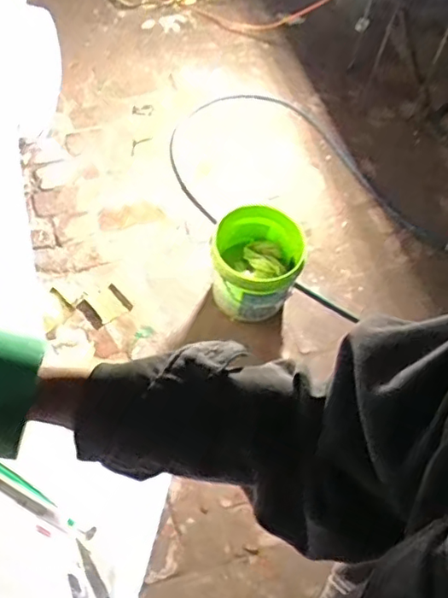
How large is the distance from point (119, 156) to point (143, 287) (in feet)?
1.579

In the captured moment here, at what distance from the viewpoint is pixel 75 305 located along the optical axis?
159.2 cm

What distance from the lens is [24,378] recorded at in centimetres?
37.2

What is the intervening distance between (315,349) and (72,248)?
2.465 ft

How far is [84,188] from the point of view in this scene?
5.502ft

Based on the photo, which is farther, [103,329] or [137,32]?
[137,32]

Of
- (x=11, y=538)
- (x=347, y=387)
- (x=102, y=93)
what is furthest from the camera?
(x=102, y=93)

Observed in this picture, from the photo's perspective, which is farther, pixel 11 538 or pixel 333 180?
pixel 333 180

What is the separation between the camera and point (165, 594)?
4.247ft

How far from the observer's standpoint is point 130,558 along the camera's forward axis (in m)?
1.276

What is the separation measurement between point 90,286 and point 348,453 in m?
1.350

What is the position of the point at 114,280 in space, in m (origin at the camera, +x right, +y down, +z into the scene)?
(-0.306, -0.051, 1.608)

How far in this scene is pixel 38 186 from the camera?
67.84 inches

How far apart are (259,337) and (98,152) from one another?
0.777 metres

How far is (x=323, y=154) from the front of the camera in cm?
188.9

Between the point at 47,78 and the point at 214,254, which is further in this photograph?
the point at 47,78

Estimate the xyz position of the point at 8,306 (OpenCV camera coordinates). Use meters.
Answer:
(-0.591, 0.020, 1.572)

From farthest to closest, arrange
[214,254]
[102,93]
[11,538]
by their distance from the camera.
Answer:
[102,93], [214,254], [11,538]

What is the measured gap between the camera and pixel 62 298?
1.588 m

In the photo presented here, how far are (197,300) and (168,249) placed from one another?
167 millimetres

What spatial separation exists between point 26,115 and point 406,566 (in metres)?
1.745

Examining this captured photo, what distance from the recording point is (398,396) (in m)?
0.311

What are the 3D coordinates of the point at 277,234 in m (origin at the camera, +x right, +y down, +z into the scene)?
(0.148, -0.176, 1.584)
